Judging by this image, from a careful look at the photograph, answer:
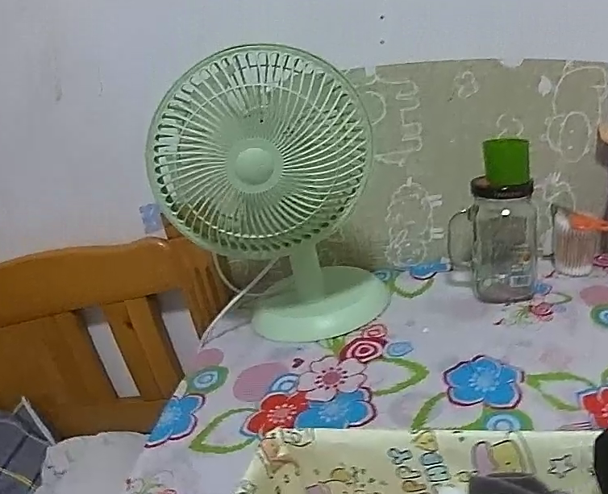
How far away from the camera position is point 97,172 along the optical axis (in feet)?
2.41

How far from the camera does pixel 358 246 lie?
2.325ft

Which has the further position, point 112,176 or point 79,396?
point 79,396

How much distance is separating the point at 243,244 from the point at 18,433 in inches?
25.91

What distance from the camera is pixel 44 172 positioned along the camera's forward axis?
0.75 meters

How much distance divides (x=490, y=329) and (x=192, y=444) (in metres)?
0.33

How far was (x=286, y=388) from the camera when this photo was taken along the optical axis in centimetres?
47.7

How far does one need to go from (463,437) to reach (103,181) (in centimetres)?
67.8

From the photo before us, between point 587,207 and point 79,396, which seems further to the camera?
point 79,396

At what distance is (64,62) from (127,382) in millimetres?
564

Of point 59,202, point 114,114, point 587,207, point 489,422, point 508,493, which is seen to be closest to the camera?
point 508,493

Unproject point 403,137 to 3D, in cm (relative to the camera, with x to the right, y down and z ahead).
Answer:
(12.6, -15.0, 64.7)

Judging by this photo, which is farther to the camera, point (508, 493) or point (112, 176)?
point (112, 176)

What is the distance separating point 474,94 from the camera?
610 millimetres

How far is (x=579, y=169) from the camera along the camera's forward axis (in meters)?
0.61

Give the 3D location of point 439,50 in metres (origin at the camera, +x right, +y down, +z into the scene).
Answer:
(0.160, -0.265, 0.600)

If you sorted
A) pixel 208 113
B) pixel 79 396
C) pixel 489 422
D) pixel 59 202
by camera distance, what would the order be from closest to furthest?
pixel 489 422, pixel 208 113, pixel 59 202, pixel 79 396

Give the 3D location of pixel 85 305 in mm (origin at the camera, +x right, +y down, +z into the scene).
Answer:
(-373, 79, 782)

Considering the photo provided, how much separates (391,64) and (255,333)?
383mm

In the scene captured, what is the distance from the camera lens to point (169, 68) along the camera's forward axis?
0.67 m

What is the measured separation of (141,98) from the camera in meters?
0.69

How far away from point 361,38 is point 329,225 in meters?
0.28

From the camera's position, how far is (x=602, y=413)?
0.34 meters
